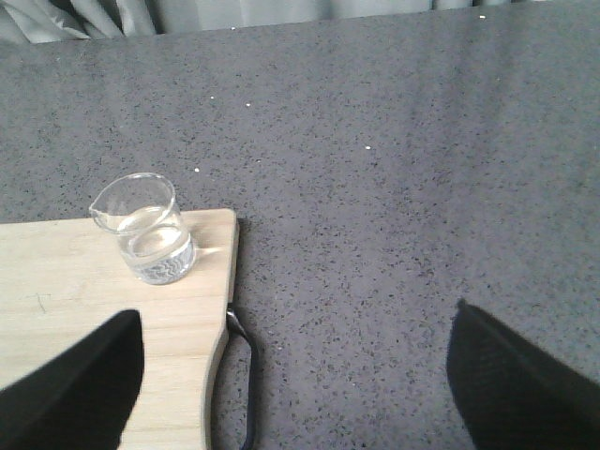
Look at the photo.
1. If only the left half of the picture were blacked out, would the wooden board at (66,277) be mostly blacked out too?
yes
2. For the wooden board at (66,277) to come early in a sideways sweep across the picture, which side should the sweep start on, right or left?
left
